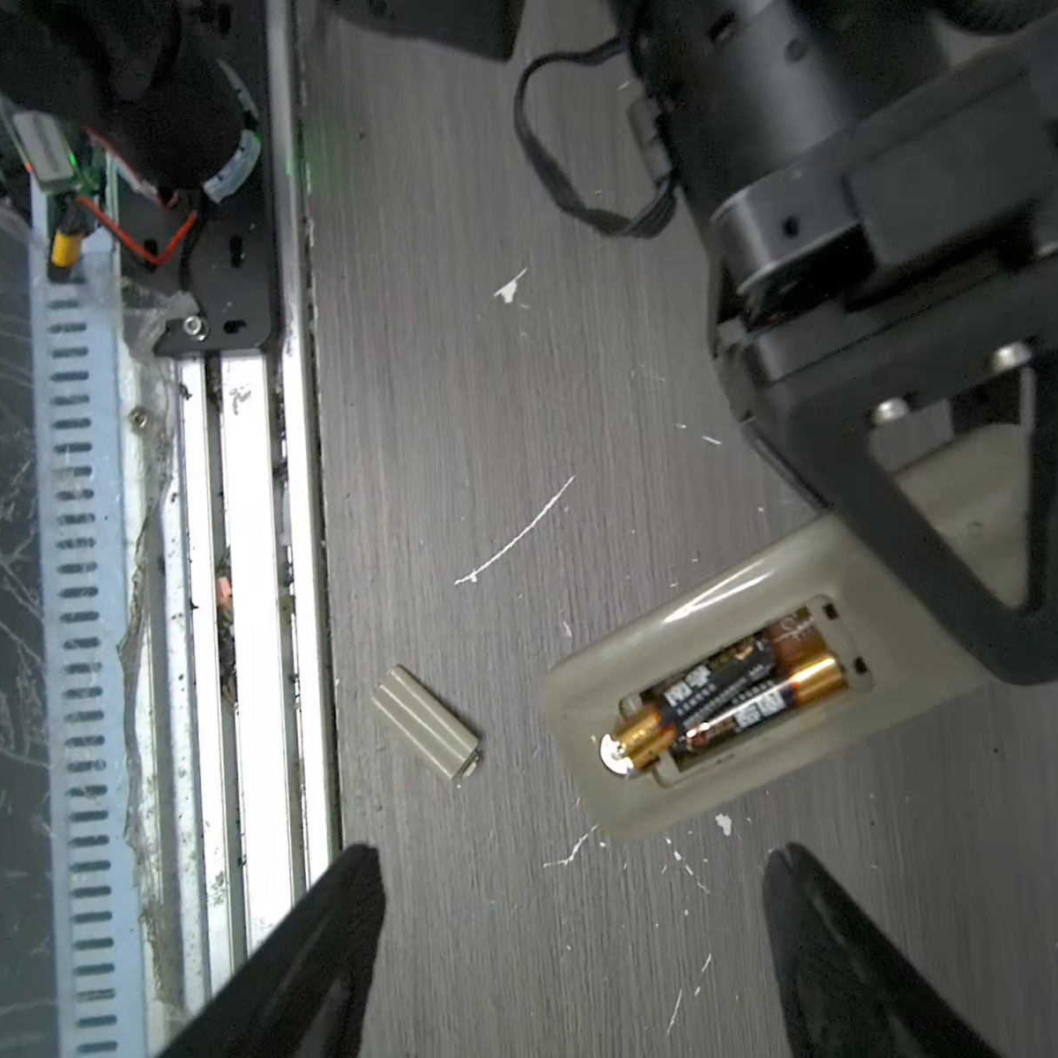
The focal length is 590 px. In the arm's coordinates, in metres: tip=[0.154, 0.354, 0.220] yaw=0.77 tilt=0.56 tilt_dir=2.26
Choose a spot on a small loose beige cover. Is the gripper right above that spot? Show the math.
Small loose beige cover: pixel (427, 723)
Where the gripper would land: (560, 764)
Error right in the picture ≈ -0.062 m
Error up in the picture ≈ -0.018 m (measured parallel to the ground, though from here the point appears above the landing spot)
Picture right, in the arm's axes = (cos(yaw), sin(yaw)) = (cos(0.77), sin(0.77)) = (0.718, 0.696)
Picture up, in the arm's axes = (-sin(yaw), cos(yaw)) = (-0.696, 0.718)
Move = error right × picture right + error up × picture up = -0.062 × (0.718, 0.696) + (-0.018) × (-0.696, 0.718) = (-0.032, -0.056) m
Goal = tip + move = (0.154, 0.354) + (-0.032, -0.056) = (0.122, 0.298) m
Distance to move = √((-0.032)² + (-0.056)²) = 0.064 m
Lined up (within 0.02 m)? 0.064 ≥ 0.02, so no
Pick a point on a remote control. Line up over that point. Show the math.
Remote control: pixel (687, 631)
Where the gripper would land: (560, 764)
Error right in the picture ≈ 0.030 m
Error up in the picture ≈ 0.032 m
Picture right, in the arm's axes = (cos(yaw), sin(yaw)) = (cos(0.77), sin(0.77)) = (0.718, 0.696)
Picture up, in the arm's axes = (-sin(yaw), cos(yaw)) = (-0.696, 0.718)
Move = error right × picture right + error up × picture up = 0.030 × (0.718, 0.696) + 0.032 × (-0.696, 0.718) = (-0.001, 0.044) m
Goal = tip + move = (0.154, 0.354) + (-0.001, 0.044) = (0.153, 0.398) m
Distance to move = √((-0.001)² + 0.044²) = 0.044 m
Lined up to begin with (within 0.02 m)? 0.044 ≥ 0.02, so no
